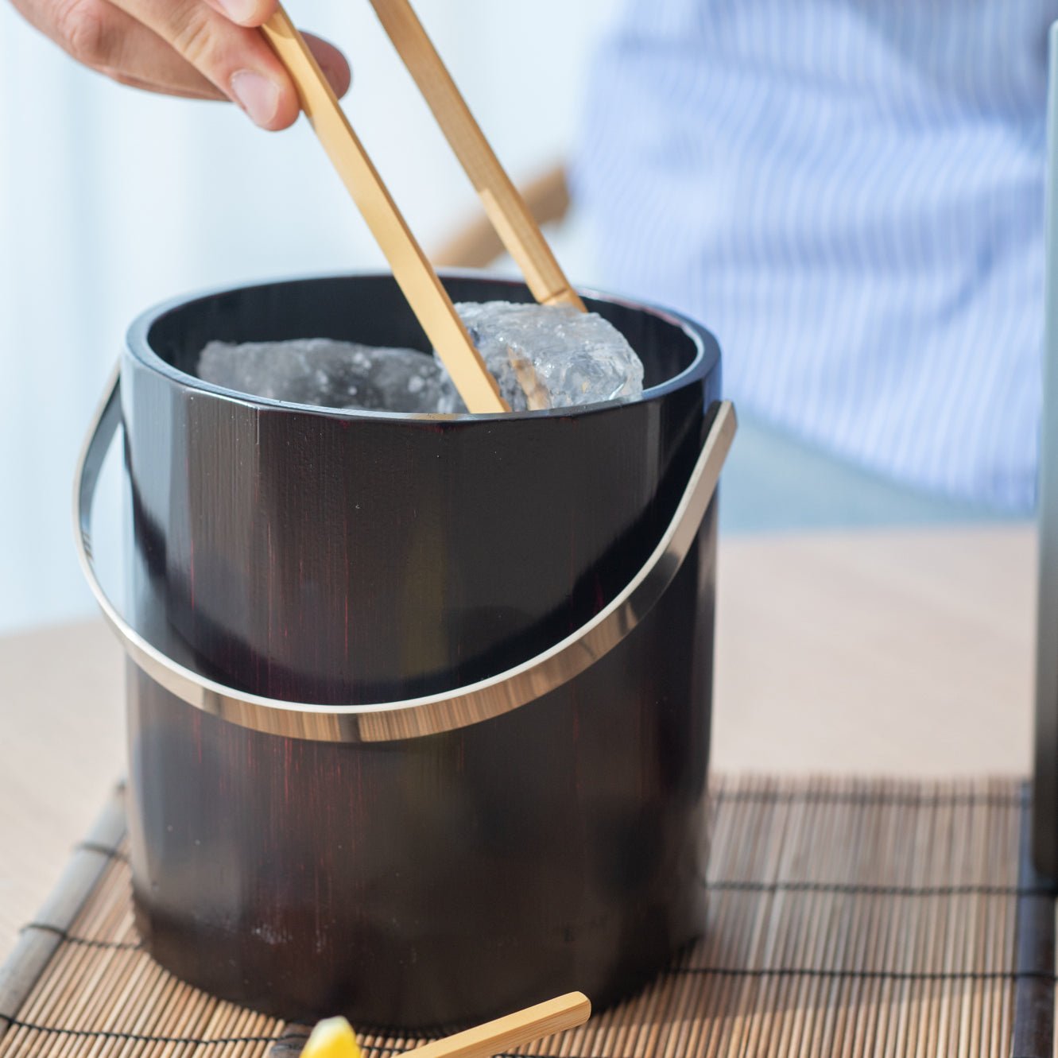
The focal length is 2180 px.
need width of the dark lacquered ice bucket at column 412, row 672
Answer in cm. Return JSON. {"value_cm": 12.4}
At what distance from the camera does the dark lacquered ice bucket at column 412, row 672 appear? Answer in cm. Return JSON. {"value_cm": 45.1}
